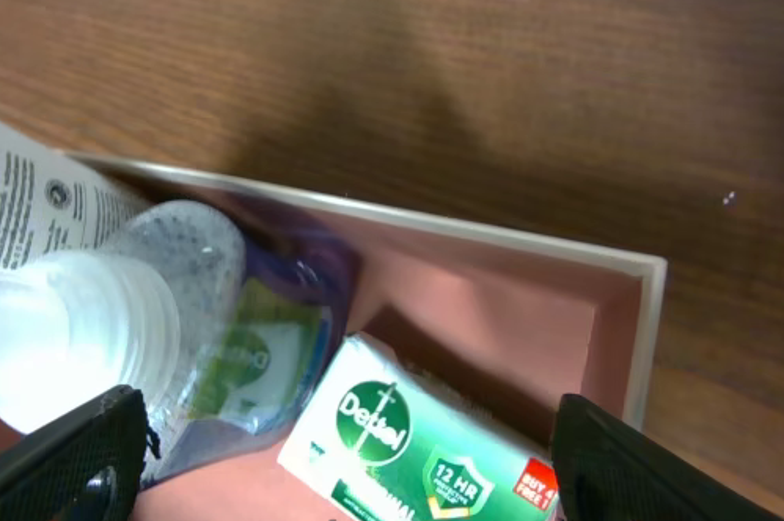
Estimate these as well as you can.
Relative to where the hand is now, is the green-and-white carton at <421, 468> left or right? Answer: right
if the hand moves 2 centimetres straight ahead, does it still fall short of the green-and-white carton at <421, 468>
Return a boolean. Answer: true
